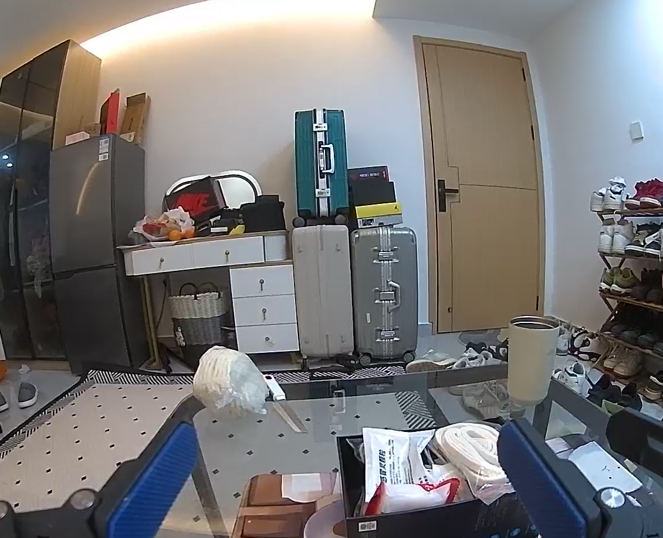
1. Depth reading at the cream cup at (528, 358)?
Its depth is about 47.0 cm.
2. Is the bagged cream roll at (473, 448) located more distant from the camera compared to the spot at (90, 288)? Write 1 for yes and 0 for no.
0
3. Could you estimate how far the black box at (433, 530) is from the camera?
I'd estimate 21.1 cm.
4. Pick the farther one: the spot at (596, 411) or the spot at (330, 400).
The spot at (330, 400) lies farther out.
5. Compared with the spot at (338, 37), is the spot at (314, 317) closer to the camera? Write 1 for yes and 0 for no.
1
